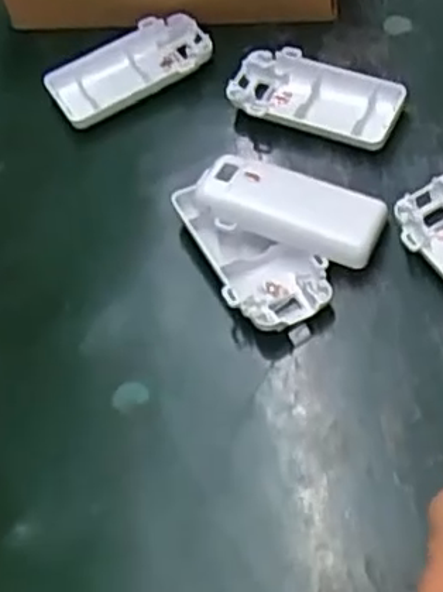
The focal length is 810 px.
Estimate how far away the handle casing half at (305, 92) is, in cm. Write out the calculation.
Edge pixels: (236, 72), (399, 119)
True size ≈ 9.5 cm
Apparent size = sqrt((399 - 236)^2 + (119 - 72)^2) = 170 px
Distance from the camera = focal length * true size / apparent size = 810 * 9.5 / 170 = 45.3 cm
